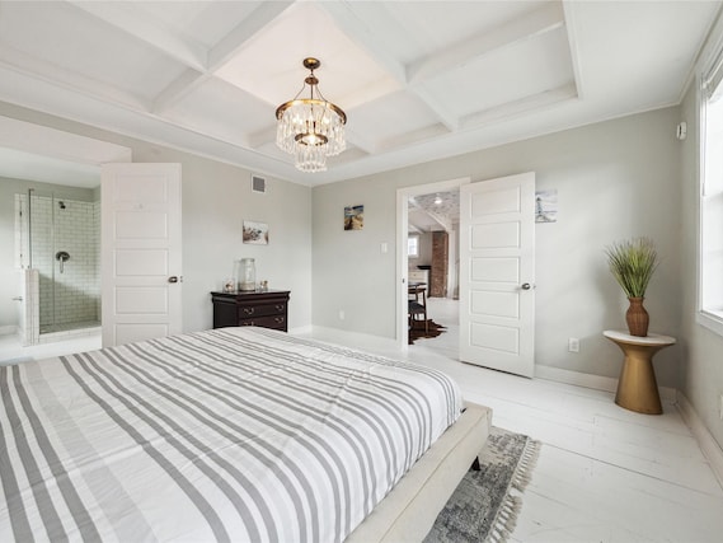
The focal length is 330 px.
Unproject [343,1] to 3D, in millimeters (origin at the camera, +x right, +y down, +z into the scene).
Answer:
(-99, -1425, 1718)

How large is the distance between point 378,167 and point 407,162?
1.33 feet

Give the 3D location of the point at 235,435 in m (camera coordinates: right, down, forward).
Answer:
(-0.37, 0.48, 0.93)

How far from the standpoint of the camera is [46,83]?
87.8 inches

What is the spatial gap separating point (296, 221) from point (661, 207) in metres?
4.11

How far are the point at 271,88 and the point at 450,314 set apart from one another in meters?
6.09

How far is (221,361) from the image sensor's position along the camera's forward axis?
63.0 inches

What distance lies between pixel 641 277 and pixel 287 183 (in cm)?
417

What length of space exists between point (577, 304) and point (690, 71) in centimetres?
187

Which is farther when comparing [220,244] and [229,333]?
[220,244]

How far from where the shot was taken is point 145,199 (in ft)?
10.0

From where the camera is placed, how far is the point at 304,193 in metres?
5.12

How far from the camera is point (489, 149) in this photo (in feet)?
11.9

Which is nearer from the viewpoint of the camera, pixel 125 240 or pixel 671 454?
pixel 671 454

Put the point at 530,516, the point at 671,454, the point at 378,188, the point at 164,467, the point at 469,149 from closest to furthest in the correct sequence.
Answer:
the point at 164,467
the point at 530,516
the point at 671,454
the point at 469,149
the point at 378,188

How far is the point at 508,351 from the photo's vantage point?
11.2 feet

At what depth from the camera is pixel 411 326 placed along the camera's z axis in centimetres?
576

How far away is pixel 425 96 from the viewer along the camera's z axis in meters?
2.59

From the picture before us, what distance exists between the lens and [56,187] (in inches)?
209

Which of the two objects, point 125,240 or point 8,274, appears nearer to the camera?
point 125,240

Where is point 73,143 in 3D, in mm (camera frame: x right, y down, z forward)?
(-2553, -1134, 2737)

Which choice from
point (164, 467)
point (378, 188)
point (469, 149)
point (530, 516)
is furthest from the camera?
point (378, 188)

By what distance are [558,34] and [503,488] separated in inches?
105
